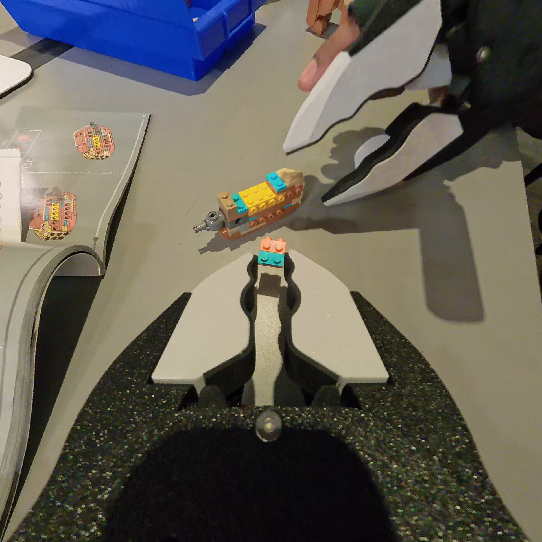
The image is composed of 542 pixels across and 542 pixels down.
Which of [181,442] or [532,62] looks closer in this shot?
[181,442]

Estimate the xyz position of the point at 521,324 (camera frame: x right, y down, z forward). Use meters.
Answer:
(0.186, 0.040, 0.169)

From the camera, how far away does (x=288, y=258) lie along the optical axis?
119 millimetres

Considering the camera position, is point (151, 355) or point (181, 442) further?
point (151, 355)

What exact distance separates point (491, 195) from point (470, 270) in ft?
0.327

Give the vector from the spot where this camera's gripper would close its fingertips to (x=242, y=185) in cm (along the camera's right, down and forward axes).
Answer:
(-2.6, -7.1, 7.0)

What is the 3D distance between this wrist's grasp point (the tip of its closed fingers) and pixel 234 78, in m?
0.285

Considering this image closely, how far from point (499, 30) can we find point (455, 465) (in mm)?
181

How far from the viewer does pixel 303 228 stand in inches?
7.73

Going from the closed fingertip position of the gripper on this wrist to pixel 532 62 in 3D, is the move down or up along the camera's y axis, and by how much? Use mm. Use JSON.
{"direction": "up", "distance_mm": 98}

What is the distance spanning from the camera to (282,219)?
0.654 ft

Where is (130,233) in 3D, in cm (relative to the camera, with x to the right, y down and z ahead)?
(-11.5, -3.1, 18.6)

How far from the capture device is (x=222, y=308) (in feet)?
0.286

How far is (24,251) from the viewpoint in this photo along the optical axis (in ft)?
0.427

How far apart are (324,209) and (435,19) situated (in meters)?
0.121

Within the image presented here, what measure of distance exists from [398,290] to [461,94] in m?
0.125

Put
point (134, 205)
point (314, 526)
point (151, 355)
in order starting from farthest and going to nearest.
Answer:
point (134, 205) > point (151, 355) > point (314, 526)

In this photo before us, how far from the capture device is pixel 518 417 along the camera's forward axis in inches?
5.60

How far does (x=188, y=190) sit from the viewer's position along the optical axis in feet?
0.684

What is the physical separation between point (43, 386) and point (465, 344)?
0.275 m

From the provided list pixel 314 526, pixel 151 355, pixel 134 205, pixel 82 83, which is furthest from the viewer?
pixel 82 83

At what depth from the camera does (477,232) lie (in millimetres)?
204

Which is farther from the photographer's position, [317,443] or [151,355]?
[151,355]

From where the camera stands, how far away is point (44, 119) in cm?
23.5

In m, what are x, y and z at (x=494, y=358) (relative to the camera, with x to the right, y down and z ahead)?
(0.155, 0.061, 0.157)

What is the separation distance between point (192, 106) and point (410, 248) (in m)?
0.278

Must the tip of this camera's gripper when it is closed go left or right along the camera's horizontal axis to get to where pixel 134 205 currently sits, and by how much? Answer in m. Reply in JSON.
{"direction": "left", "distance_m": 0.118}
